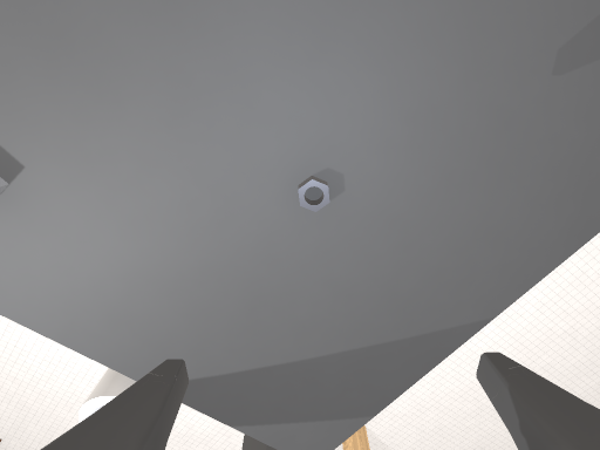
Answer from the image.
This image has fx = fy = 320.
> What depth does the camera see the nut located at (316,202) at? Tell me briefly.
It's roughly 11.1in from the lens.
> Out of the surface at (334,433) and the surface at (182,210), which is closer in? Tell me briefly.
The surface at (182,210), it seems.
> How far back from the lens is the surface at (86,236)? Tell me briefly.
It's 11.9in away.
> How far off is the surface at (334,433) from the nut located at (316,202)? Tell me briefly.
About 12.3in, straight-line.
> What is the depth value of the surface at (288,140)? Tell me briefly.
Approximately 10.6in.
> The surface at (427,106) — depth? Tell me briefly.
10.2in, roughly.
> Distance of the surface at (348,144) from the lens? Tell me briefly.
The camera is 10.6in from the surface at (348,144).
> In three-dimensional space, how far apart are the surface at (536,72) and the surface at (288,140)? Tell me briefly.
7.8in
